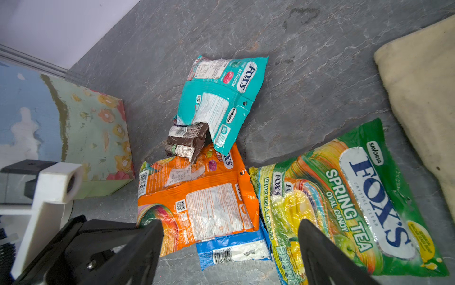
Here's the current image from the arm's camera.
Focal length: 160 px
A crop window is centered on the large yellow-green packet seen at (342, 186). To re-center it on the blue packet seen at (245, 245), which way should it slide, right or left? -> left
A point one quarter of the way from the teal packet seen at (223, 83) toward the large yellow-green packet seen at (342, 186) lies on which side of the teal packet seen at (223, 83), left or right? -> right
